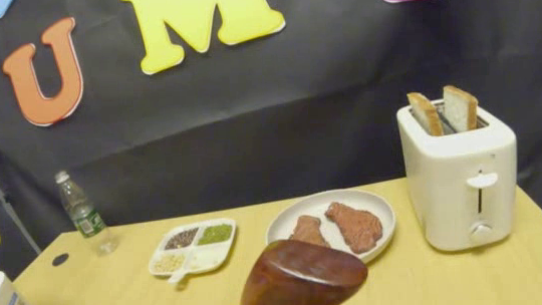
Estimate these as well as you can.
- For my depth test, please say which of the point located at (295, 298) and the point at (341, 3) is the farther object.
- I'd go with the point at (341, 3).
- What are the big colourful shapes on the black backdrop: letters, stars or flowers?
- Letters
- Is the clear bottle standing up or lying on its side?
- The clear bottle is standing upright.
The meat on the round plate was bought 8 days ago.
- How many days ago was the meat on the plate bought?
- 8 days ago
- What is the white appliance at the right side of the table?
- It is a toaster with slices of bread in it.
